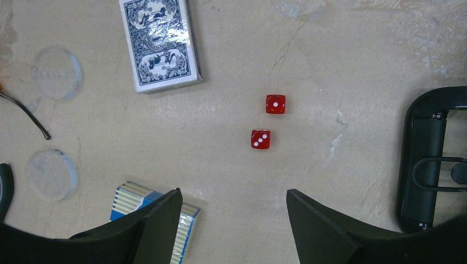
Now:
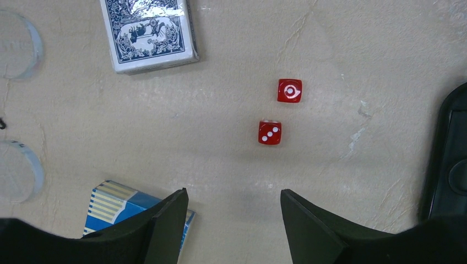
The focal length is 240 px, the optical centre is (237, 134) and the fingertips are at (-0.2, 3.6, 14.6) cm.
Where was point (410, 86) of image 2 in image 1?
[379, 98]
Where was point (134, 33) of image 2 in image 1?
[152, 62]
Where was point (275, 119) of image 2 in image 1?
[266, 128]
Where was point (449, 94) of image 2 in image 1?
[411, 104]
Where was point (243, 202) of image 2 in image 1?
[241, 200]
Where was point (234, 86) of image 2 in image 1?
[231, 101]
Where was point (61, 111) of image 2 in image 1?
[93, 125]
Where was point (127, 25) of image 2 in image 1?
[146, 55]
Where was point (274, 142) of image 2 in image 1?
[264, 147]
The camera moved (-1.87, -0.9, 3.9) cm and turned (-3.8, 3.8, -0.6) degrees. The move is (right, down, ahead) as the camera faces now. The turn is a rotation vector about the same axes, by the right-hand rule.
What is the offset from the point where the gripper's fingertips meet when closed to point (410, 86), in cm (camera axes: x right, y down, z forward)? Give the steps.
Match in image 1: (379, 98)
Lens distortion: small
Corrected for the turn = (379, 98) rotated by (3.8, -3.8, 0.6) degrees = (360, 85)
Disparity in x = 360 - 410 = -50 px
Pixels from centre = 360 - 237 = 123 px
Depth = (focal length * move right - pixels from centre * move ahead) / disparity = (240 * (-1.87) - 123 * 3.9) / (-50) = (-448.8 - 479.7) / (-50) = -928.5 / (-50) = 18.6 cm
Right of the camera ≈ 13.6 cm
Down from the camera ≈ -3.8 cm
Offset = (right, down, depth) - fingertips = (13.6, -3.8, 18.6) - (-0.2, 3.6, 14.6) = (13.8, -7.4, 4.0) cm
Would the fingertips close on that exact spot? no
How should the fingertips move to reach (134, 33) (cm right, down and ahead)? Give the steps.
Match in image 1: (152, 62)
Lens distortion: small
Corrected for the turn = (152, 62) rotated by (3.8, -3.8, 0.6) degrees = (132, 41)
Disparity in y = 41 - 33 = 8 px, too small to triangulate
Depth ≈ 18.0 cm
Right of the camera = (x - centre x) * depth / focal length = (134 - 237) * 18.0 / 240 = -7.7 cm
Down from the camera = (y - centre y) * depth / focal length = (33 - 134) * 18.0 / 240 = -7.6 cm
Offset = (right, down, depth) - fingertips = (-7.7, -7.6, 18.0) - (-0.2, 3.6, 14.6) = (-7.5, -11.2, 3.4) cm
Would the fingertips close on that exact spot? no
